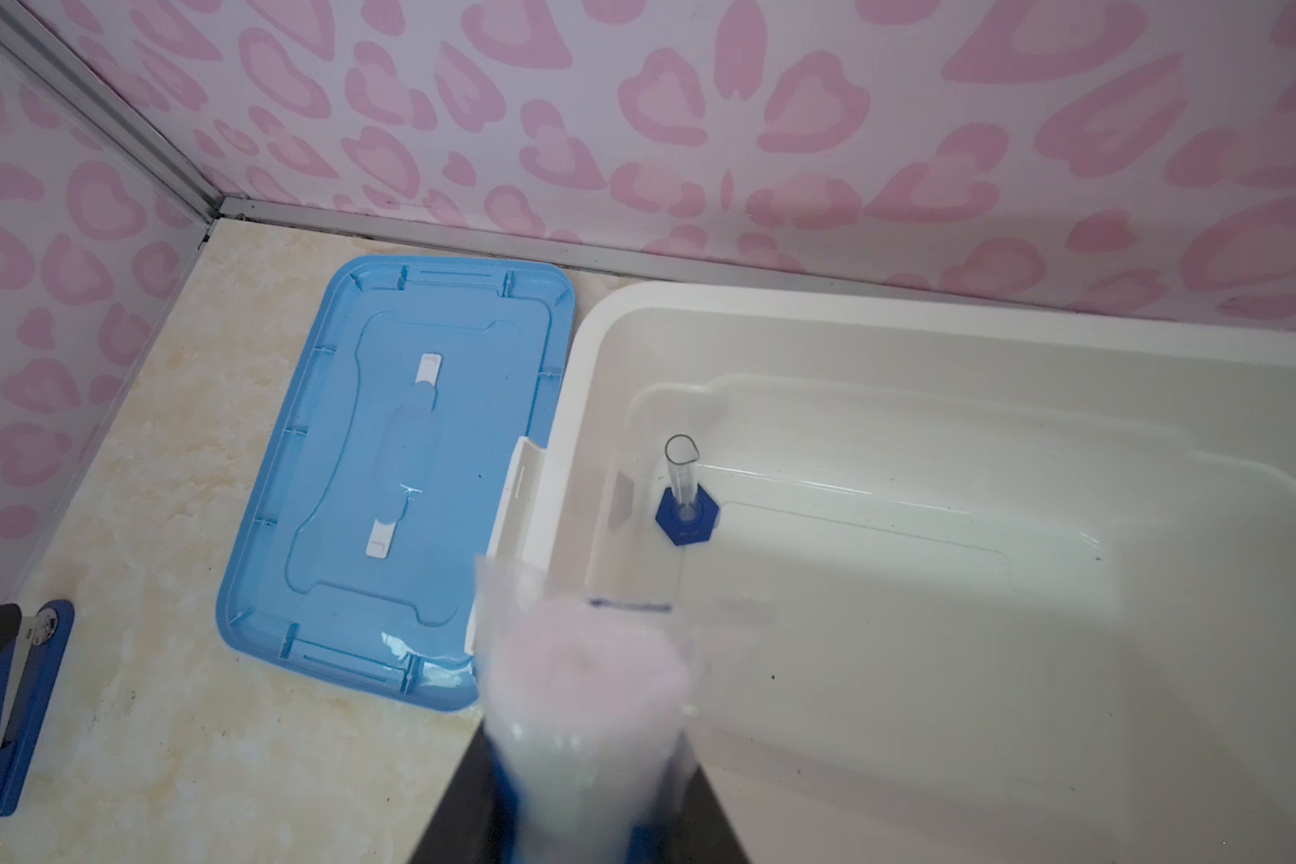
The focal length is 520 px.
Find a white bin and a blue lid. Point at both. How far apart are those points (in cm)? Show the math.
White bin: at (1015, 706), depth ≈ 29.5 cm
Blue lid: at (431, 366), depth ≈ 44.6 cm
Offset across the image ≈ 42.6 cm
Depth offset = 44.6 - 29.5 = 15.1 cm
Straight-line distance = √(offset across the image² + depth offset²) = √(42.6² + 15.1²) = 45.2 cm
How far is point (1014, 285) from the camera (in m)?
0.370
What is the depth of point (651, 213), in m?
0.421
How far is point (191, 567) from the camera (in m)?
0.445
